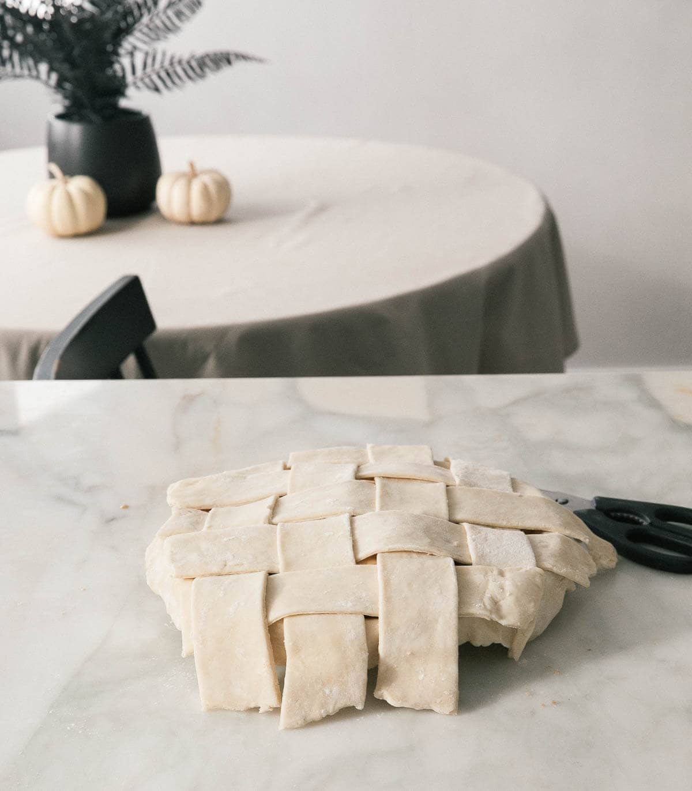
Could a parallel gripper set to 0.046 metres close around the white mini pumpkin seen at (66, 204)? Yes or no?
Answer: No.
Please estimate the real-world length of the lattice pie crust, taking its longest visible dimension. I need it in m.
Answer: 0.32 metres.
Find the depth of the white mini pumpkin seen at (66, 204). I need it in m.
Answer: 1.90 metres.
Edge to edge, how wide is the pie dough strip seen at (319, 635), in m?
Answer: 0.05 metres.
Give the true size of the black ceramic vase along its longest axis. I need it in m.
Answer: 0.18 metres.
